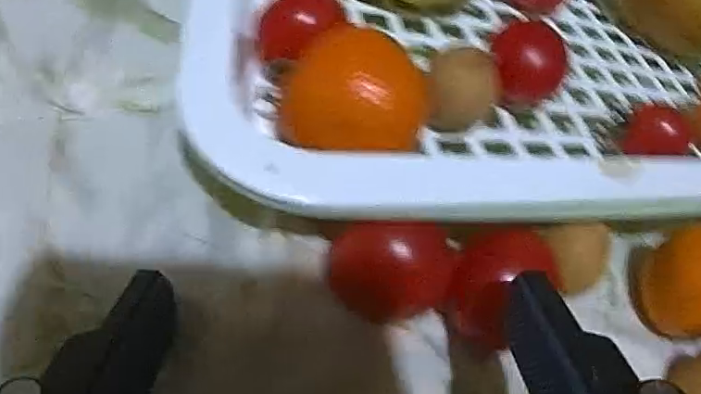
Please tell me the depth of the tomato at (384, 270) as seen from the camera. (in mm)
It's 127 mm away.

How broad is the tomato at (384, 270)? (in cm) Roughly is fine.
About 3 cm, judging by the image.

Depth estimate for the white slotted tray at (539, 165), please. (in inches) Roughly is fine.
Around 5 in.

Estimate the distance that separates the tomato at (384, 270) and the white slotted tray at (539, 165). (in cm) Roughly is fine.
Roughly 5 cm in a straight line.

